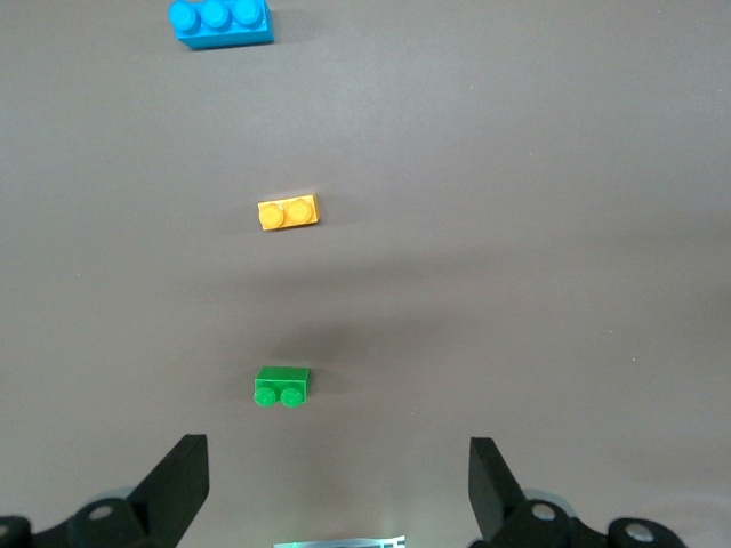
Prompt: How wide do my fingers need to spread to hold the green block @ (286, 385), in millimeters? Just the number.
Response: 64

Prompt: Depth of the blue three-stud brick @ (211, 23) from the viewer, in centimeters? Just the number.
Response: 43.3

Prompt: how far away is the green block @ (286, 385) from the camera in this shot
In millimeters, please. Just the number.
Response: 537

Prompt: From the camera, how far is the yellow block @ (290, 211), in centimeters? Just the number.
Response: 48.7

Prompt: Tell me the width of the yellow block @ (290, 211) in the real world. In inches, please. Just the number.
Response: 1.2

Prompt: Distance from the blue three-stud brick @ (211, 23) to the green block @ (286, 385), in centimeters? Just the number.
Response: 39.9

